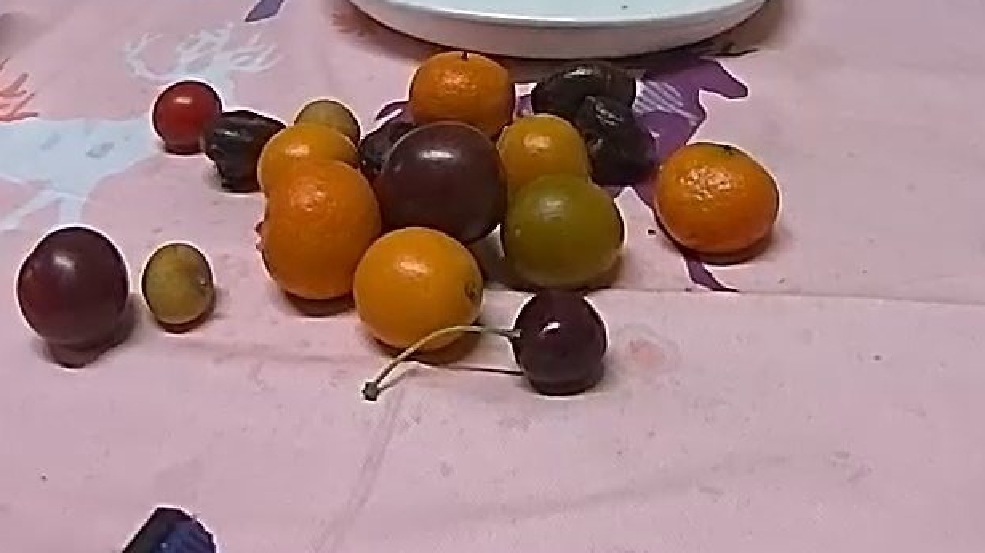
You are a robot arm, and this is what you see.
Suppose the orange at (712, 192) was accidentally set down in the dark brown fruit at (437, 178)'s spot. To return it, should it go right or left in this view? right
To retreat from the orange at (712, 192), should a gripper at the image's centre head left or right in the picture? left
